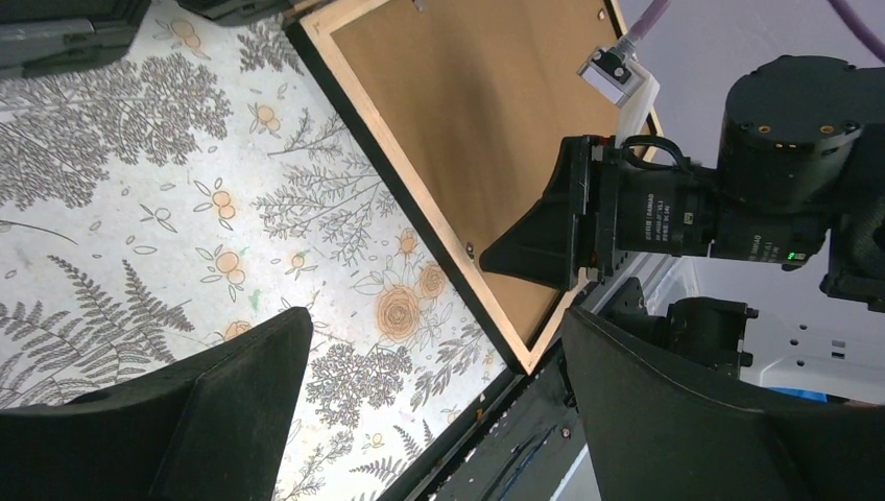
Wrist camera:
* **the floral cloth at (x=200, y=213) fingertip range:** 0.172 m
